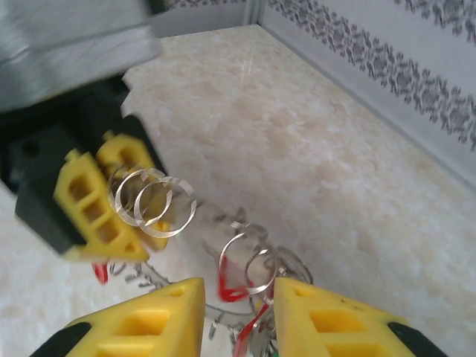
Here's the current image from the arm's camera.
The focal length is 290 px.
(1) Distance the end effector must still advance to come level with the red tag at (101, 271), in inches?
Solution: 2.6 inches
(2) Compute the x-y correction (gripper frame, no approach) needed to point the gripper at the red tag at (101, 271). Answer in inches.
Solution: 3.3 inches to the left, 2.1 inches down
